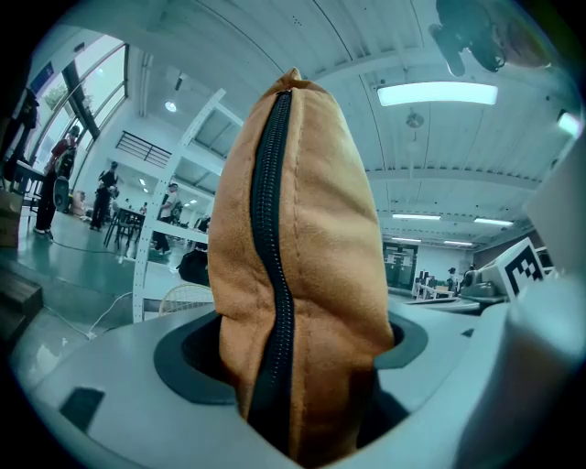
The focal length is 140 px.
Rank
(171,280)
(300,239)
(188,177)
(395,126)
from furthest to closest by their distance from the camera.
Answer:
1. (395,126)
2. (188,177)
3. (171,280)
4. (300,239)

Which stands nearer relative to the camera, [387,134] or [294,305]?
[294,305]

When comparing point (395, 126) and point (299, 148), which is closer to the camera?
point (299, 148)

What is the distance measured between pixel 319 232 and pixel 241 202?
0.150 ft

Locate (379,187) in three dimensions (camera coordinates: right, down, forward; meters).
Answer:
(1.961, -1.071, 2.814)

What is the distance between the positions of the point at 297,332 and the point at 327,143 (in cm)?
11.1

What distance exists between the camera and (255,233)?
7.2 cm

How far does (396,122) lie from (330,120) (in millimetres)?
2264

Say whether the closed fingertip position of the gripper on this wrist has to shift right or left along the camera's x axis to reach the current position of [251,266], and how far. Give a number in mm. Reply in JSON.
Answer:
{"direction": "left", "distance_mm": 32}

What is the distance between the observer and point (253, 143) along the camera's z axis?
77mm

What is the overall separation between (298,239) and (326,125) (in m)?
0.080

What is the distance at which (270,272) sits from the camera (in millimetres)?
72

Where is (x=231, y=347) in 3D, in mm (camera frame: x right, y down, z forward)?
(-39, 70, 66)

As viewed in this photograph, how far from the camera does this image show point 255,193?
0.073m

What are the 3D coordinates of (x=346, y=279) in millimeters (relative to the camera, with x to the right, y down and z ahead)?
(24, 21, 60)

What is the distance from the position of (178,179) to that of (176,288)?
99.0cm

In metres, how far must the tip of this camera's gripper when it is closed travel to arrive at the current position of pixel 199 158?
0.928

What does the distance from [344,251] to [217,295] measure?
0.270 ft

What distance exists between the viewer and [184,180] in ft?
3.408

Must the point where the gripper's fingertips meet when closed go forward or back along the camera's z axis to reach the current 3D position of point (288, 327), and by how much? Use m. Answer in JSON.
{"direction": "back", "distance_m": 0.042}

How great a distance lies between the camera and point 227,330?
0.233 feet

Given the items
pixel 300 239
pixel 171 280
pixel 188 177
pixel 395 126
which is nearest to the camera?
pixel 300 239

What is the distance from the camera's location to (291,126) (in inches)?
2.99

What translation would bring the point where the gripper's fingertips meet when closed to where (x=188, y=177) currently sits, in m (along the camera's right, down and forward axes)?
(-0.908, -0.532, 0.845)

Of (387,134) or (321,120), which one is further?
(387,134)

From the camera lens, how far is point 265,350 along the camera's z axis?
0.218 feet

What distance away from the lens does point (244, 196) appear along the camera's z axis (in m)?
0.074
